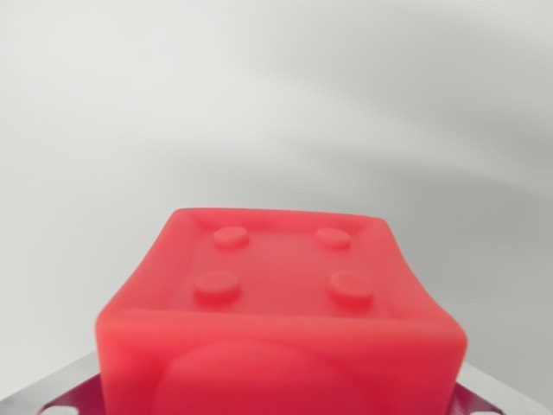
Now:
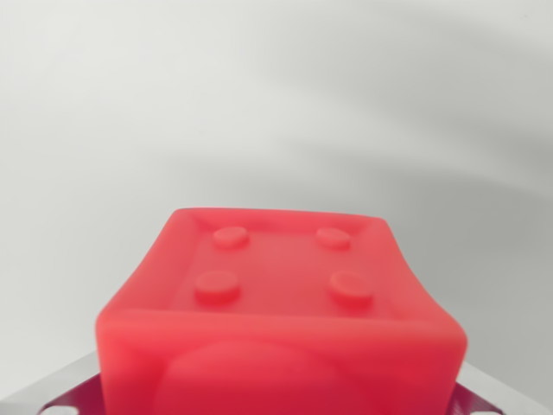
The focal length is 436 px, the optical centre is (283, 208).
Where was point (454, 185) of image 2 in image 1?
[518, 240]
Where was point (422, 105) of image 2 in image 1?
[491, 165]
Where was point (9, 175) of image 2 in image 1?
[88, 226]
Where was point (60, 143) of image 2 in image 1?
[139, 197]
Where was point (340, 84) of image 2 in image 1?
[412, 144]
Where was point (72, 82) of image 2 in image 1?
[154, 141]
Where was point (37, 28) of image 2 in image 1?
[123, 90]
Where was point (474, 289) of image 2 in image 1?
[533, 338]
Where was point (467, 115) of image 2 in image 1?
[535, 175]
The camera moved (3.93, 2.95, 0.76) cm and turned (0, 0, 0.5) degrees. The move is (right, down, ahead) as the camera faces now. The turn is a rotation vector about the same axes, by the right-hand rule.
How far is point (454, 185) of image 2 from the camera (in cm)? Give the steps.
Same point in image 1: (518, 240)
Lens distortion: small
Corrected for the turn = (518, 240) rotated by (0, 0, -0.5) degrees = (518, 238)
Disparity in x = 518 - 454 = 64 px
Pixels from centre = 518 - 283 = 235 px
Depth = (focal length * move right - pixels from centre * move ahead) / disparity = (436 * 3.93 - 235 * 0.76) / 64 = (1713.48 - 178.6) / 64 = 1534.88 / 64 = 24.0 cm
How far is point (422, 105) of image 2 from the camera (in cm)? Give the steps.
Same point in image 1: (491, 165)
Lens distortion: small
Corrected for the turn = (491, 165) rotated by (0, 0, -0.5) degrees = (491, 163)
Disparity in x = 491 - 422 = 69 px
Pixels from centre = 491 - 283 = 208 px
Depth = (focal length * move right - pixels from centre * move ahead) / disparity = (436 * 3.93 - 208 * 0.76) / 69 = (1713.48 - 158.08) / 69 = 1555.4 / 69 = 22.5 cm
